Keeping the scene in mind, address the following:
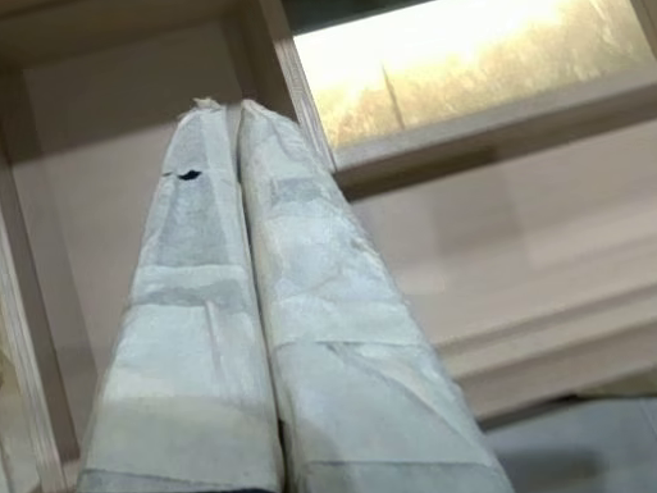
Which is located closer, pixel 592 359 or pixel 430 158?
pixel 592 359

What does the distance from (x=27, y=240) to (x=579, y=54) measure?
58.0cm

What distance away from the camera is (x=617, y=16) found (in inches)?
35.32

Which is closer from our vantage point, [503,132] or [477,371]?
[477,371]

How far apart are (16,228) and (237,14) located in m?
0.293

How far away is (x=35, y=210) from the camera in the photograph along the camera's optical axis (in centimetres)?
72.6

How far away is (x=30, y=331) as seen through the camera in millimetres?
606

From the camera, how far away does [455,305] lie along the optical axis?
796mm

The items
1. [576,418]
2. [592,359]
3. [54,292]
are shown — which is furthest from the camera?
[576,418]

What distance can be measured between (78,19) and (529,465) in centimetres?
56.4

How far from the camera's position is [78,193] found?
73.7cm

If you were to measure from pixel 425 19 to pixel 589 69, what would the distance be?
0.168 metres

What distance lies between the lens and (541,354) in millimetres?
668

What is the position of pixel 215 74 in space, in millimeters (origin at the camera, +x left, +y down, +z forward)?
(111, -166, 781)

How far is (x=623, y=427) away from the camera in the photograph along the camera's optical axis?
82.4 centimetres

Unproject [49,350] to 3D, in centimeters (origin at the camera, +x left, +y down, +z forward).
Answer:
(24.2, 9.1, 68.8)

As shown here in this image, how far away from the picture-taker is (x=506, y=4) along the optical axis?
889 millimetres

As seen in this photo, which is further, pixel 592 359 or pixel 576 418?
pixel 576 418

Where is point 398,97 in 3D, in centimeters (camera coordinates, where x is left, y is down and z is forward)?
(-6.6, -14.9, 84.3)

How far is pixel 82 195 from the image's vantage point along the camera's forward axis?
73.8cm

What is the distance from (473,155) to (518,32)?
161 mm

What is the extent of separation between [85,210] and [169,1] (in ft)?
0.678

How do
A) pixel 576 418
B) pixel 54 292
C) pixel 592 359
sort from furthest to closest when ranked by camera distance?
pixel 576 418, pixel 54 292, pixel 592 359
